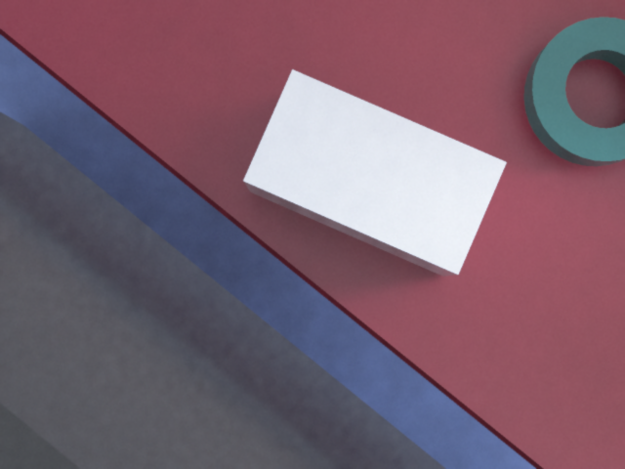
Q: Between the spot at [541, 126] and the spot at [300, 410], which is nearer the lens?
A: spot at [541, 126]
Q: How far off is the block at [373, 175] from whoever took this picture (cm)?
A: 43.5
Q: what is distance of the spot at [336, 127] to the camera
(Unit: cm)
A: 43.5
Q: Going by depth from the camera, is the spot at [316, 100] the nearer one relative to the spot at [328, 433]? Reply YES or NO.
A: YES
